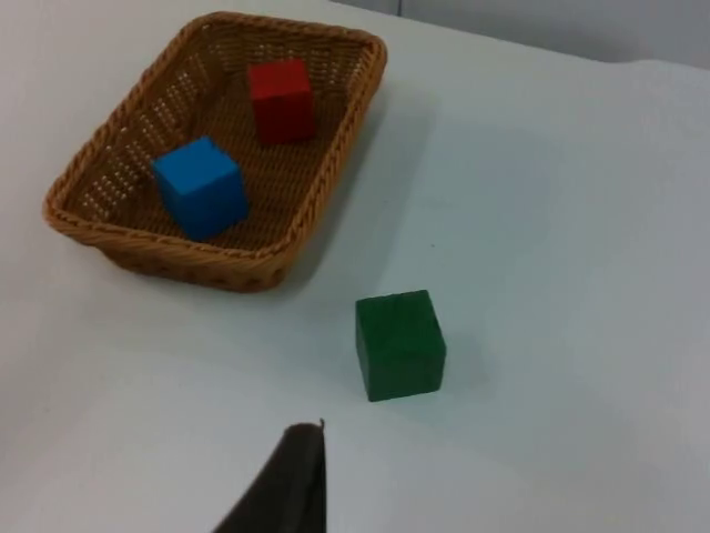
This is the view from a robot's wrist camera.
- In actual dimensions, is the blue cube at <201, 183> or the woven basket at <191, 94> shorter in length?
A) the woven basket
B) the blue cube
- B
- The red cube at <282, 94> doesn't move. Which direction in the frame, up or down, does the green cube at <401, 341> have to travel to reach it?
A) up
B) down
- A
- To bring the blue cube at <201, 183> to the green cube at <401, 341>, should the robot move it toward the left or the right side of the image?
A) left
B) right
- B
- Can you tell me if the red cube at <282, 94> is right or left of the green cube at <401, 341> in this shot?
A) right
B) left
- B
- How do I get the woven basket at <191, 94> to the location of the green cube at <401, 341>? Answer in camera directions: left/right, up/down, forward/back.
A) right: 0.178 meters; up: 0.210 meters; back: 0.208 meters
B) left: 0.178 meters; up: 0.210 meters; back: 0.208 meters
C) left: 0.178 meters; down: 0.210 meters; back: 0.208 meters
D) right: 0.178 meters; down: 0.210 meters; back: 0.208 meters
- D
